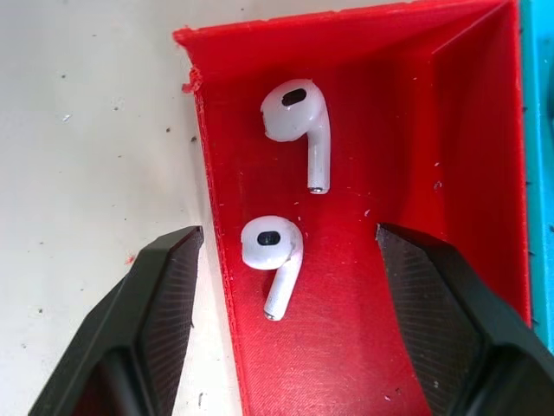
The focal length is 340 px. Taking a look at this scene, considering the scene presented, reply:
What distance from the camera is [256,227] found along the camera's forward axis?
0.355ft

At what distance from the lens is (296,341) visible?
4.77 inches

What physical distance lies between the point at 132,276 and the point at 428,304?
6.3 centimetres

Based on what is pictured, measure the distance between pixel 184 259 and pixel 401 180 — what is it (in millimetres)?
77

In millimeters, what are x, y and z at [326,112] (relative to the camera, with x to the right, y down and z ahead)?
(17, -30, 106)

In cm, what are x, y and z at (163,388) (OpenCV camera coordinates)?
(-2.2, 3.7, 6.9)

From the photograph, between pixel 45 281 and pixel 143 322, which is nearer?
pixel 143 322

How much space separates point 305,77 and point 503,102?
0.186ft

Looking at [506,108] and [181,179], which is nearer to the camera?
[506,108]

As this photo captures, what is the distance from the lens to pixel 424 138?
0.376ft

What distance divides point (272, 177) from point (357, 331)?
63mm

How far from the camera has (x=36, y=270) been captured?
0.123m

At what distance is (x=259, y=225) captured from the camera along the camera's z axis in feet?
0.356

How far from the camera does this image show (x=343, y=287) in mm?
121

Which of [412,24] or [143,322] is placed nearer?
[143,322]

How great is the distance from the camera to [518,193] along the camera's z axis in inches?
3.47

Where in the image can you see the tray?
(468, 130)

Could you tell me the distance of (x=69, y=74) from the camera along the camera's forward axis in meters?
0.117
